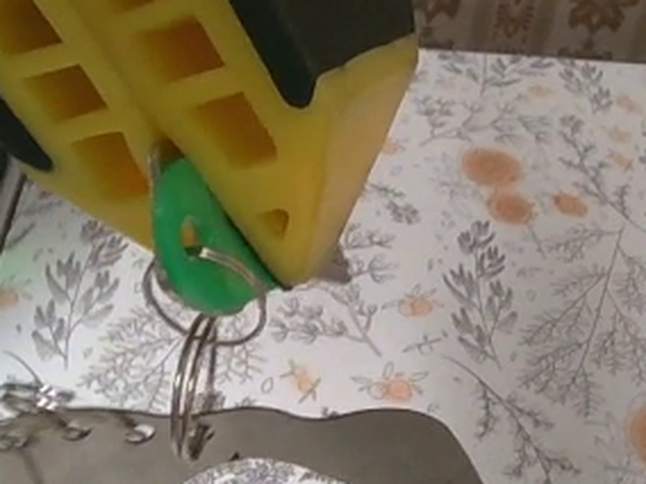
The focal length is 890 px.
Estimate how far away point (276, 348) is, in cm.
42.6
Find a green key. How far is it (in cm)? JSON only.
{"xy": [203, 264], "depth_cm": 11.8}
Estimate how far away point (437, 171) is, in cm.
54.9
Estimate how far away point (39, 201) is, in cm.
47.8
